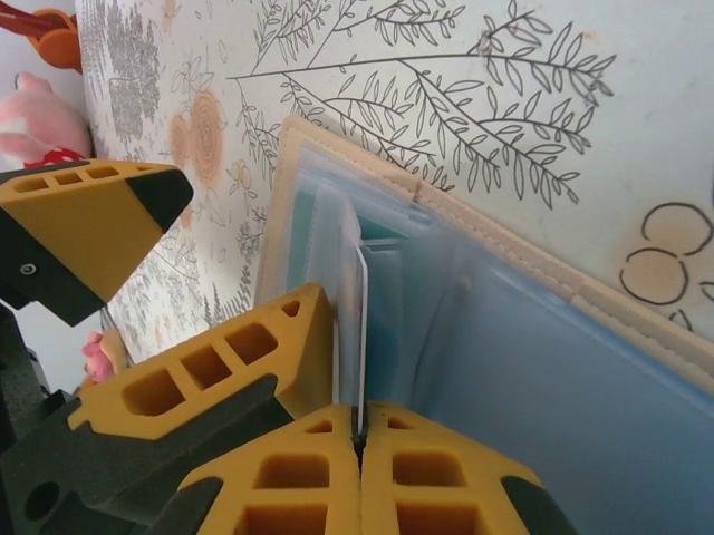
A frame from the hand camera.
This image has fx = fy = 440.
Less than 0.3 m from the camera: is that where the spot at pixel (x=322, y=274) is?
yes

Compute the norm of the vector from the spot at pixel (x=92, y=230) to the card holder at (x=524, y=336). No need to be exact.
0.16 m

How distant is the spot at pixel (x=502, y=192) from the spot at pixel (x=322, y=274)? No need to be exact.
0.07 m

